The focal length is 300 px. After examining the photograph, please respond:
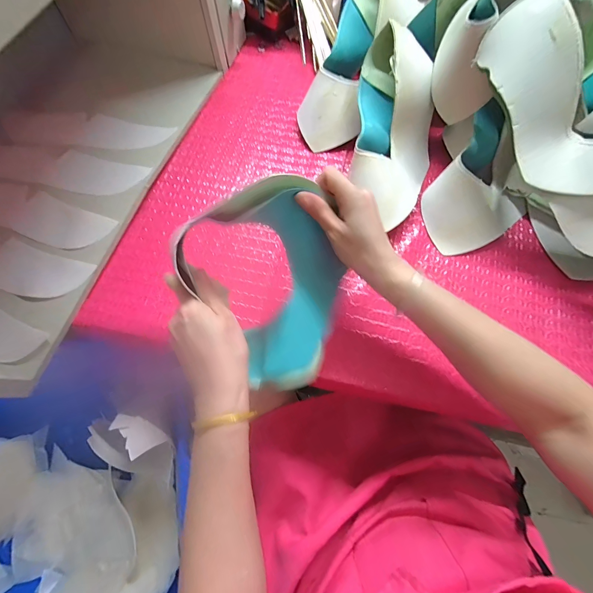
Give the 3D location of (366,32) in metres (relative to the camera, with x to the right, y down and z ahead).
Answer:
(0.106, -0.404, 0.453)

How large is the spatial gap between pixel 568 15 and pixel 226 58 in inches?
18.65

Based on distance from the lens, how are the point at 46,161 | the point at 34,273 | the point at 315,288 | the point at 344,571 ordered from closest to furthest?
the point at 315,288 < the point at 344,571 < the point at 34,273 < the point at 46,161

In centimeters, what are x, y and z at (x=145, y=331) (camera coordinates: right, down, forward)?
(-18.7, 4.3, 36.9)

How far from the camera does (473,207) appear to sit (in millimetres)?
393

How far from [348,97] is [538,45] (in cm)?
21.7

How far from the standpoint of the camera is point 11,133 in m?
0.468

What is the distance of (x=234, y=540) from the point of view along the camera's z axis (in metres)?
0.224

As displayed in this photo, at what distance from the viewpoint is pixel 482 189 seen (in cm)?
38.9

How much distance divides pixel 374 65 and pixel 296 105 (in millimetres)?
139

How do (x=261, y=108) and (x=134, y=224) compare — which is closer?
(x=134, y=224)

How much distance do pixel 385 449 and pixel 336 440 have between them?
0.253 ft

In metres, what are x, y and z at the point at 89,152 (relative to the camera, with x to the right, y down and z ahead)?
(-0.312, -0.216, 0.448)

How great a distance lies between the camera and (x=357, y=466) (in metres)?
0.449

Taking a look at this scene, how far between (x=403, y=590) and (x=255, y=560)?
142mm

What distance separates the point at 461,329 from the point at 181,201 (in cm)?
40.0

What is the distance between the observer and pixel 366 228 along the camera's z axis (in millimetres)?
264

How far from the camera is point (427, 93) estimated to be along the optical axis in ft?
1.352

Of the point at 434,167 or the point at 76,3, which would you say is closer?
the point at 434,167

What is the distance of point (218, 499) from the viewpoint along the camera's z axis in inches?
9.07

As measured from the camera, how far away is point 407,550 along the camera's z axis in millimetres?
339

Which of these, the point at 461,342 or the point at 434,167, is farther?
the point at 434,167

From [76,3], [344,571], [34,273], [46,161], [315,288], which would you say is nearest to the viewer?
[315,288]
